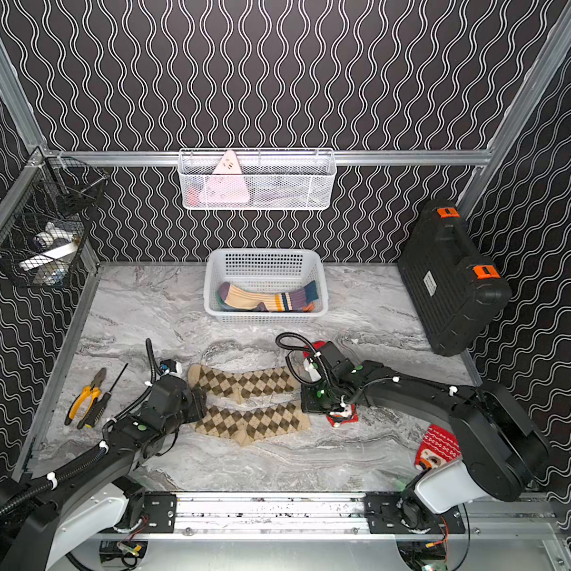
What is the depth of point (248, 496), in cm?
78.8
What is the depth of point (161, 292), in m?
1.153
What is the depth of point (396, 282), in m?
1.187
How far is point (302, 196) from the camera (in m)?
0.908
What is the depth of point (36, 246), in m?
0.862
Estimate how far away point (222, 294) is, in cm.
107.1
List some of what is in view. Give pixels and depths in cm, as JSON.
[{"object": "cream purple striped sock", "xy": [229, 295], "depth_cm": 110.4}, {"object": "white plastic basket", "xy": [248, 286], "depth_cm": 115.8}, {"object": "black tool case", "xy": [444, 283], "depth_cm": 93.5}, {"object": "white items in black basket", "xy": [51, 262], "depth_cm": 74.4}, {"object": "pink triangular item", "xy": [227, 184], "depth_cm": 87.8}]
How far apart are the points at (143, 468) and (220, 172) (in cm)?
74.2
